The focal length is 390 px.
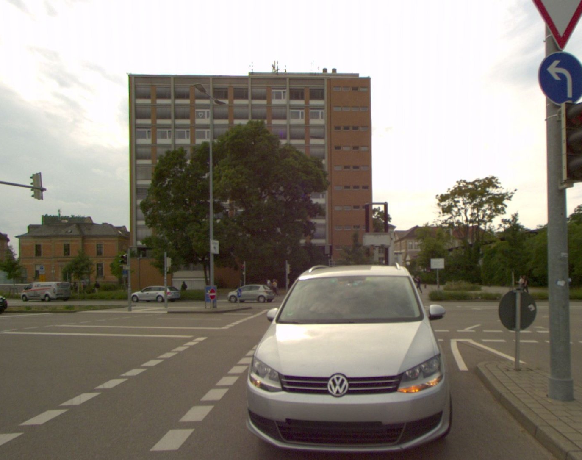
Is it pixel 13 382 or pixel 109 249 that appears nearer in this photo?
pixel 13 382

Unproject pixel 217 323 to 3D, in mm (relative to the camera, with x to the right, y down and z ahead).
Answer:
(-2779, 3650, 14959)

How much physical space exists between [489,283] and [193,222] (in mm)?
35551

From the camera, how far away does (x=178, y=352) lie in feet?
29.3

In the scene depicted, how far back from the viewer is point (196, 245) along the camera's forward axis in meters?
39.7

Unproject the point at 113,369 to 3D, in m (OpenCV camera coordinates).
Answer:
(-3.30, 2.66, 7.41)

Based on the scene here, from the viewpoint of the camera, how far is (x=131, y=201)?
72516 mm

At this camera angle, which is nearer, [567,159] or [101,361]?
[567,159]

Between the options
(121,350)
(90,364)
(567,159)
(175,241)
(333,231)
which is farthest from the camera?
(333,231)

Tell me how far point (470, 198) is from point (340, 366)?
58.6 metres

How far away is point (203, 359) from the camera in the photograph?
8037 mm

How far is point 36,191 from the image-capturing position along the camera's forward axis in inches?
711

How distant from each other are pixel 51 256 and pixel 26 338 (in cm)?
8323

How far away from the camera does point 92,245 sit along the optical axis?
8461 cm

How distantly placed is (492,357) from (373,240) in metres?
41.0

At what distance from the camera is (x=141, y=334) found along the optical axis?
1224 centimetres

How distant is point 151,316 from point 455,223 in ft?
163

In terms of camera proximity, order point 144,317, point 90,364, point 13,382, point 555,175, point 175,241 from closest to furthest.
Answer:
1. point 555,175
2. point 13,382
3. point 90,364
4. point 144,317
5. point 175,241

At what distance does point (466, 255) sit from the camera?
58495 millimetres

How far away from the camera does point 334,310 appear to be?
4982 millimetres

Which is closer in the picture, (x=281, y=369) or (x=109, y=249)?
(x=281, y=369)

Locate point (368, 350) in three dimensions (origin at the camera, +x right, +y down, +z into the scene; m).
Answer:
(0.68, 1.04, 3.20)

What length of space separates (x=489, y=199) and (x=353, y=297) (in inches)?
2263
